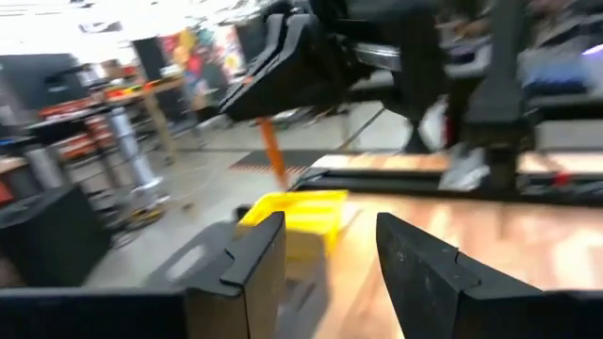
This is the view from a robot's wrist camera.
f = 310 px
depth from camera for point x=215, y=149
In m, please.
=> 4.275 m.
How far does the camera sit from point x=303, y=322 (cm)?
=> 30.9 cm.
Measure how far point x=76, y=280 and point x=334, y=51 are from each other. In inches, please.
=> 94.9 in.
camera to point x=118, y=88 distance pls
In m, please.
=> 3.434 m.
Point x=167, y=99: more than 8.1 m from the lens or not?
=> No.
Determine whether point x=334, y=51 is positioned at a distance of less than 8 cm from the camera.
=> No.
